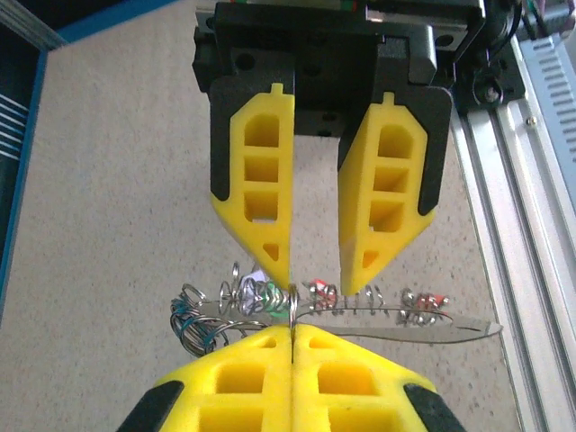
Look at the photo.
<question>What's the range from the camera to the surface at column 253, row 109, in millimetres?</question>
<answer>The depth is 106 millimetres.</answer>
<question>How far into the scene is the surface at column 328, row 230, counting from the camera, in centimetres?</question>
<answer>42.0 centimetres, roughly.</answer>
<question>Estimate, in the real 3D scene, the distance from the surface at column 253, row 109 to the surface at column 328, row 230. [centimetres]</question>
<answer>Around 32.2 centimetres.</answer>
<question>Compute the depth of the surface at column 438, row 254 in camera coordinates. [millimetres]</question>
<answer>It's roughly 372 millimetres from the lens.</answer>
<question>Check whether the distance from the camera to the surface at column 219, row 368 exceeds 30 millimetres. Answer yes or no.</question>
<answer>yes</answer>
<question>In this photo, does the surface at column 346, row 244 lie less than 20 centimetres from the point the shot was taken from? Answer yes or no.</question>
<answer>yes</answer>
